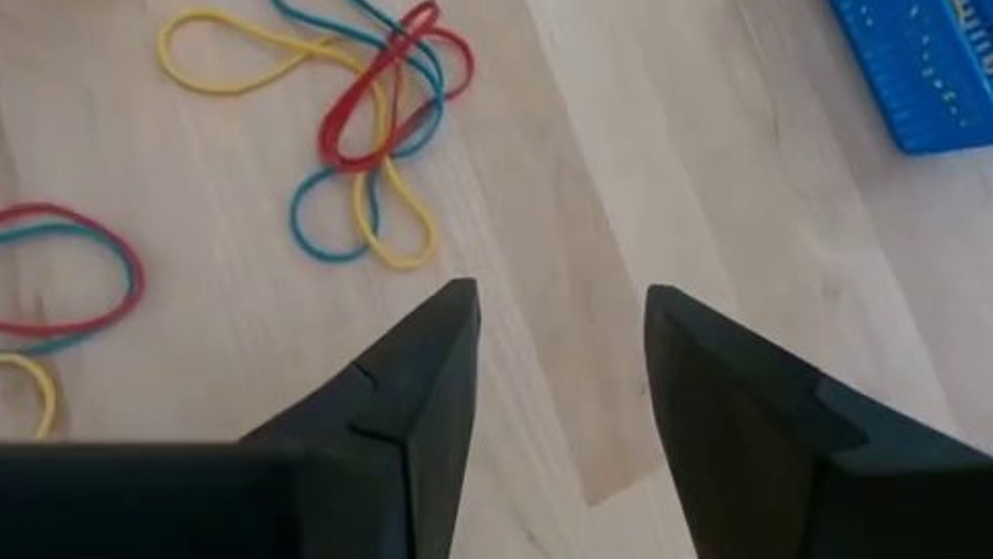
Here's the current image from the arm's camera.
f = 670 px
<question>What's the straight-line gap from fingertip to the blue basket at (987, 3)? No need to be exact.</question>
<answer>383 mm.</answer>
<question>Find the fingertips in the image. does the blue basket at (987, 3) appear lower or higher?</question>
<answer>Higher.</answer>
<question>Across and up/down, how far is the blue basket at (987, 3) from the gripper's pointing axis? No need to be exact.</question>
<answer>Right: 256 mm and up: 25 mm.</answer>
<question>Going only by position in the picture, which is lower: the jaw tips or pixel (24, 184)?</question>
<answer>The jaw tips.</answer>
